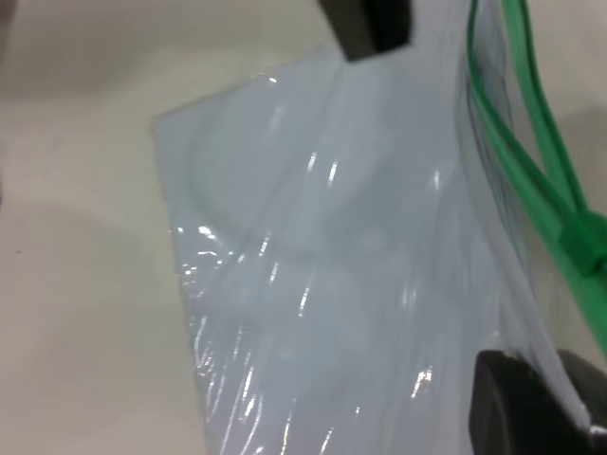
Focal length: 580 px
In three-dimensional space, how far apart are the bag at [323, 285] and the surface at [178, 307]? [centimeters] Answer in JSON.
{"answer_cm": 8.0}

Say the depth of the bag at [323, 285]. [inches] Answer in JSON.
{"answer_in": 11.4}

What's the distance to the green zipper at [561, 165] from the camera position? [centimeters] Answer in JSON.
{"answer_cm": 27.9}

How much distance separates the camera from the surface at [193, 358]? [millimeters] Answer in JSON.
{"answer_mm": 294}

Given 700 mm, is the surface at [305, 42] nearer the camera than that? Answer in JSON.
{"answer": true}

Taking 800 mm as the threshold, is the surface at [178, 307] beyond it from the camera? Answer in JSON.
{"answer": false}

